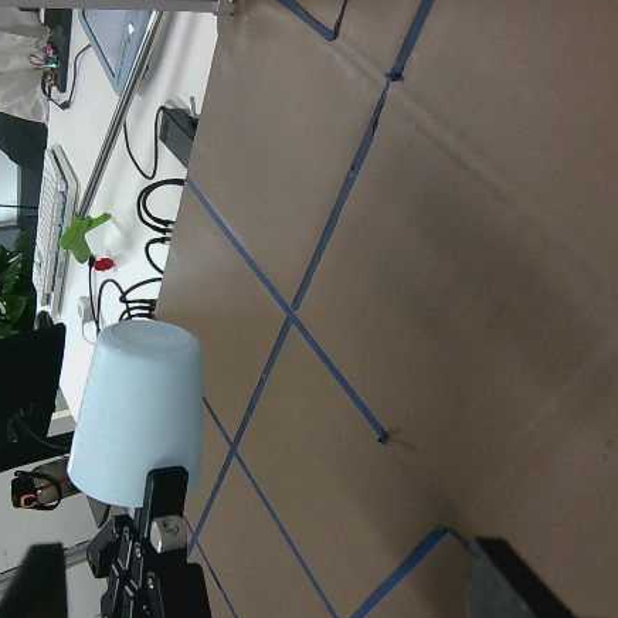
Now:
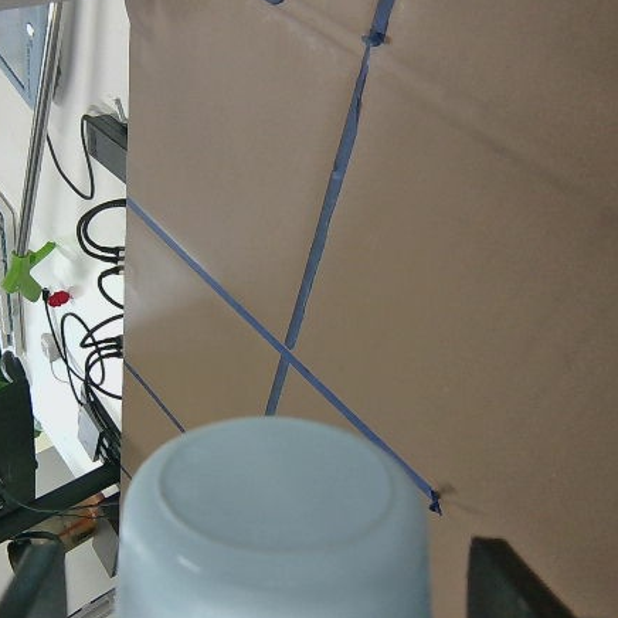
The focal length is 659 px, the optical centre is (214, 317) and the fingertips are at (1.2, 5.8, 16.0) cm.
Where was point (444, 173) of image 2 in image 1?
[426, 179]
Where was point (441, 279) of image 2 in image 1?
[413, 261]
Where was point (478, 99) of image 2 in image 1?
[456, 128]
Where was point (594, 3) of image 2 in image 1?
[535, 71]
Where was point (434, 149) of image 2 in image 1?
[421, 161]
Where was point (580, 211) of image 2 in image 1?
[509, 216]
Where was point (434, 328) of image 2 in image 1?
[403, 297]
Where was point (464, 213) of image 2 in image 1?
[435, 211]
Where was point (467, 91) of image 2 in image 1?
[449, 121]
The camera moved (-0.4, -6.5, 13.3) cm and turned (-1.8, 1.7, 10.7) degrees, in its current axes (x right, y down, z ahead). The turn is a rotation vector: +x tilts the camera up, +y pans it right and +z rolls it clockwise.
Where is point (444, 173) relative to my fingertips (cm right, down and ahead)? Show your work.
Match in image 1: (426, 179)
Lens distortion: small
Without the rotation = (426, 179) rotated by (1.8, -1.7, -10.7) degrees = (375, 123)
Shift in x = 375 - 444 = -69 px
Pixels from centre = 375 - 214 = 161 px
Depth = (focal length × move right - pixels from centre × move ahead) / shift = (659 × (-0.4) - 161 × 13.3) / (-69) = (-263.6 - 2141.3) / (-69) = -2404.9 / (-69) = 34.9 cm
Right of the camera = (x - centre x) × depth / focal length = (444 - 214) × 34.9 / 659 = 12.2 cm
Down from the camera = (y - centre y) × depth / focal length = (173 - 317) × 34.9 / 659 = -7.6 cm
Offset = (right, down, depth) - fingertips = (12.2, -7.6, 34.9) - (1.2, 5.8, 16.0) = (11.0, -13.4, 18.9) cm
Would closing now pinch that exact spot? no
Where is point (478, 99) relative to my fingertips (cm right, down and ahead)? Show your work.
Match in image 1: (456, 128)
Lens distortion: small
Without the rotation = (456, 128) rotated by (1.8, -1.7, -10.7) degrees = (396, 67)
Shift in x = 396 - 478 = -82 px
Pixels from centre = 396 - 214 = 182 px
Depth = (focal length × move right - pixels from centre × move ahead) / shift = (659 × (-0.4) - 182 × 13.3) / (-82) = (-263.6 - 2420.6) / (-82) = -2684.2 / (-82) = 32.7 cm
Right of the camera = (x - centre x) × depth / focal length = (478 - 214) × 32.7 / 659 = 13.1 cm
Down from the camera = (y - centre y) × depth / focal length = (99 - 317) × 32.7 / 659 = -10.8 cm
Offset = (right, down, depth) - fingertips = (13.1, -10.8, 32.7) - (1.2, 5.8, 16.0) = (11.9, -16.6, 16.7) cm
Would closing now pinch that exact spot? no
